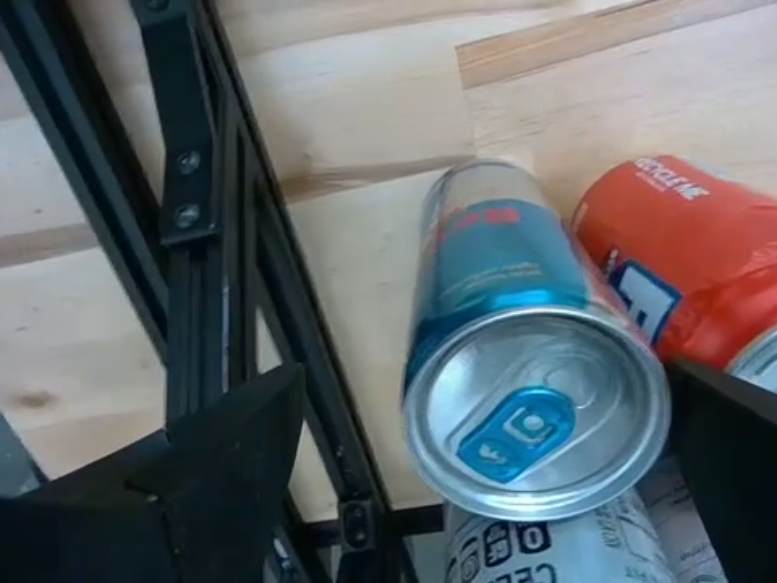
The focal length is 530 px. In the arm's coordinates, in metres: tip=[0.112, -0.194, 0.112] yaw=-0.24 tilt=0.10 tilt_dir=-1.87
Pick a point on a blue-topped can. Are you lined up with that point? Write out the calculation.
Blue-topped can: at (538, 394)
Going straight down, the gripper lands at: (472, 387)
Error right in the image ≈ 0.012 m
Error up in the image ≈ 0.001 m
Image right, in the arm's axes = (cos(yaw), sin(yaw)) = (cos(-0.24), sin(-0.24)) = (0.971, -0.238)
Image up, in the arm's axes = (-sin(yaw), cos(yaw)) = (0.238, 0.971)
Move = error right · image right + error up · image up = 0.012 · (0.971, -0.238) + 0.001 · (0.238, 0.971) = (0.012, -0.002) m
Goal = tip + move = (0.112, -0.194) + (0.012, -0.002) = (0.124, -0.196) m
Distance to move = √(0.012² + (-0.002)²) = 0.012 m
Lined up (within 0.02 m)? 0.012 < 0.02, so yes
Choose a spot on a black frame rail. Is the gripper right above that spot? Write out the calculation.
Black frame rail: at (203, 251)
Going straight down, the gripper lands at: (472, 387)
Error right in the image ≈ -0.083 m
Error up in the image ≈ 0.003 m
Image right, in the arm's axes = (cos(yaw), sin(yaw)) = (cos(-0.24), sin(-0.24)) = (0.971, -0.238)
Image up, in the arm's axes = (-sin(yaw), cos(yaw)) = (0.238, 0.971)
Move = error right · image right + error up · image up = -0.083 · (0.971, -0.238) + 0.003 · (0.238, 0.971) = (-0.080, 0.023) m
Goal = tip + move = (0.112, -0.194) + (-0.080, 0.023) = (0.032, -0.171) m
Distance to move = √((-0.080)² + 0.023²) = 0.083 m
Lined up (within 0.02 m)? 0.083 ≥ 0.02, so no
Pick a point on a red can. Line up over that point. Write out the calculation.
Red can: at (768, 297)
Going straight down, the gripper lands at: (472, 387)
Error right in the image ≈ 0.070 m
Error up in the image ≈ 0.011 m
Image right, in the arm's axes = (cos(yaw), sin(yaw)) = (cos(-0.24), sin(-0.24)) = (0.971, -0.238)
Image up, in the arm's axes = (-sin(yaw), cos(yaw)) = (0.238, 0.971)
Move = error right · image right + error up · image up = 0.070 · (0.971, -0.238) + 0.011 · (0.238, 0.971) = (0.071, -0.006) m
Goal = tip + move = (0.112, -0.194) + (0.071, -0.006) = (0.183, -0.200) m
Distance to move = √(0.071² + (-0.006)²) = 0.071 m
Already lined up (within 0.02 m)? 0.071 ≥ 0.02, so no
